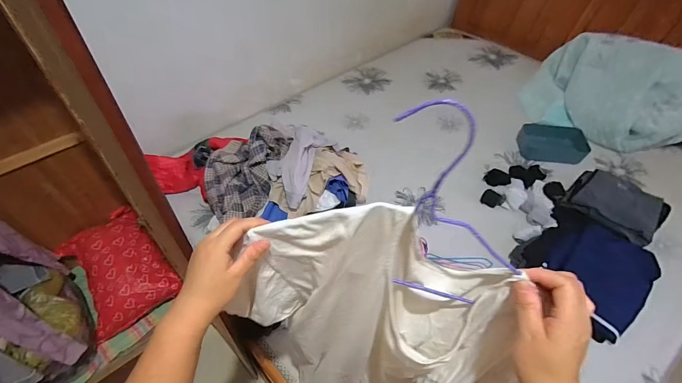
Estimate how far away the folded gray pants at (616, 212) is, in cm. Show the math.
Edges: (574, 182), (660, 227)
Real span: about 35.2 cm
Span in pixels = sqrt((660 - 574)^2 + (227 - 182)^2) = 97 px
Focal length: about 330 px
Depth = focal length * real span / span in pixels = 330 * 35.2 / 97 = 119.8 cm
